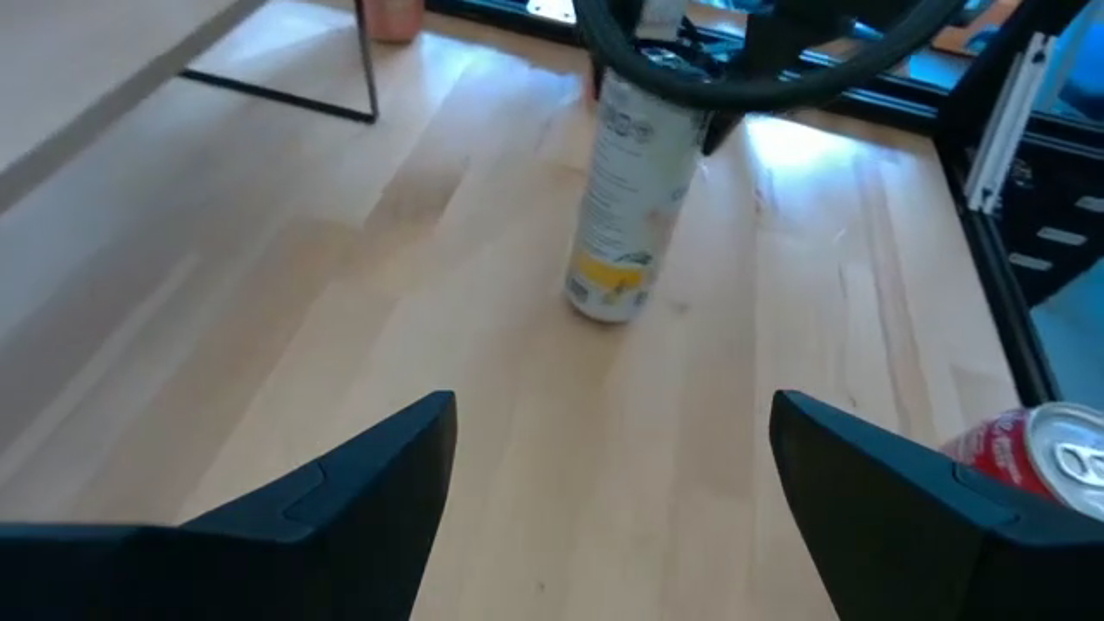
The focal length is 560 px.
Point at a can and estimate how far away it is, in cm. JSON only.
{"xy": [649, 130], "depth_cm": 25.8}
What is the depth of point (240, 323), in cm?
32.9
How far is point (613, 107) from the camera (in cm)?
26.1
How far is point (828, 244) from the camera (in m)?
0.45
